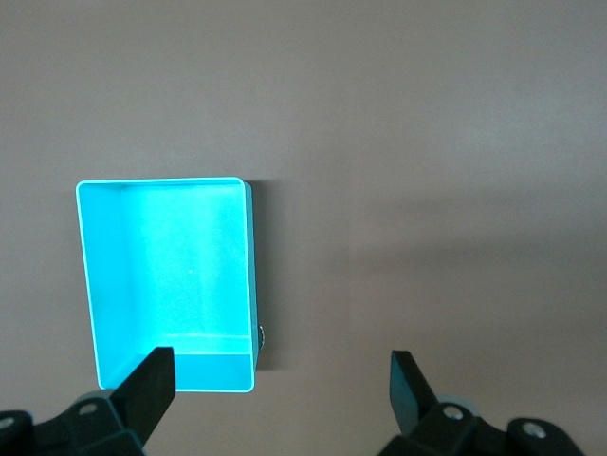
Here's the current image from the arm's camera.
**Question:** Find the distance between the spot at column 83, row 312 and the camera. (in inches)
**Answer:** approximately 25.4 inches

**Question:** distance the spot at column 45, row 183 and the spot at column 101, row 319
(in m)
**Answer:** approximately 0.259 meters

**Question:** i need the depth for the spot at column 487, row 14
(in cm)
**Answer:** approximately 55.8 centimeters

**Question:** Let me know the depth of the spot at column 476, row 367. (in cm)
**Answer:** approximately 64.1 centimeters

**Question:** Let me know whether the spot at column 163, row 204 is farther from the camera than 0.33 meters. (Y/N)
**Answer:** Y

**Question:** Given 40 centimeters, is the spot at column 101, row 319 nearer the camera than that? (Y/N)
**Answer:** N

